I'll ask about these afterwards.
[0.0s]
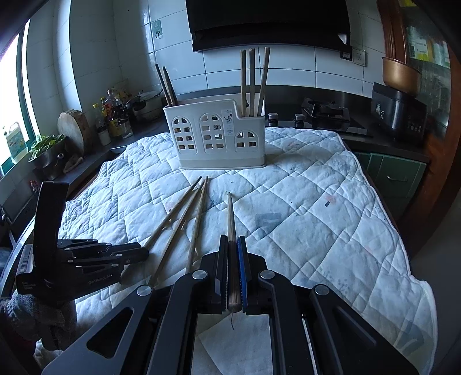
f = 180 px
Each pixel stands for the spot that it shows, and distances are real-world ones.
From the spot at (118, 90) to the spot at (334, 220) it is 137 centimeters.
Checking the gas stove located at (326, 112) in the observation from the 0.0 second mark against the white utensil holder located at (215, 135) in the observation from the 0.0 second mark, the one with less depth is the white utensil holder.
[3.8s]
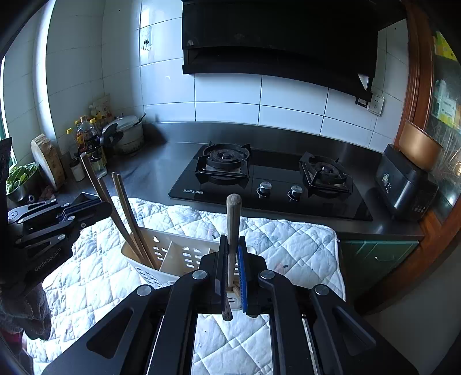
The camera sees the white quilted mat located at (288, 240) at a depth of 42 centimeters.
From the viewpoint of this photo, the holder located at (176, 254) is 27 centimeters away.
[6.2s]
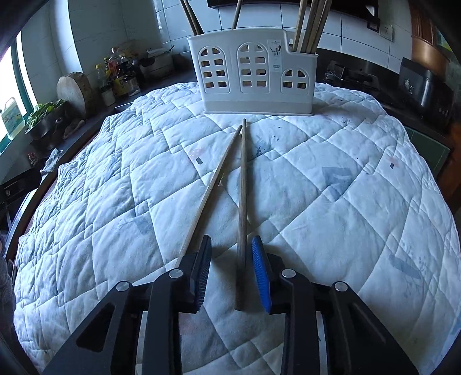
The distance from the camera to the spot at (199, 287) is 7 centimeters.
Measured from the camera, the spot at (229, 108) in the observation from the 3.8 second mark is 81 centimeters away.
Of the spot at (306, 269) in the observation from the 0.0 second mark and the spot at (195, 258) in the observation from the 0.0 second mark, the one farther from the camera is the spot at (195, 258) in the observation from the 0.0 second mark.
